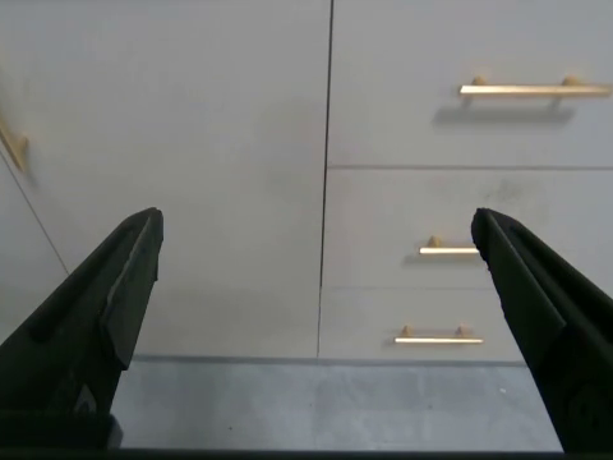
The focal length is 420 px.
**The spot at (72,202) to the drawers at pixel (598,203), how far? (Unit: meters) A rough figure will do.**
distance from the spot at (72,202) to the drawers at pixel (598,203) is roughly 0.60 m

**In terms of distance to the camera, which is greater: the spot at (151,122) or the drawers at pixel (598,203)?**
Between the spot at (151,122) and the drawers at pixel (598,203), the greater distance from the camera belongs to the drawers at pixel (598,203).

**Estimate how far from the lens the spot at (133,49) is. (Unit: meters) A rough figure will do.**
The distance between the lens and the spot at (133,49) is 0.35 m.

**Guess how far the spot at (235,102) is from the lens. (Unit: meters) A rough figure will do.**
The camera is separated from the spot at (235,102) by 0.39 m.

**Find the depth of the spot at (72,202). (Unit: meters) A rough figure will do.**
The range from the camera to the spot at (72,202) is 0.47 m.

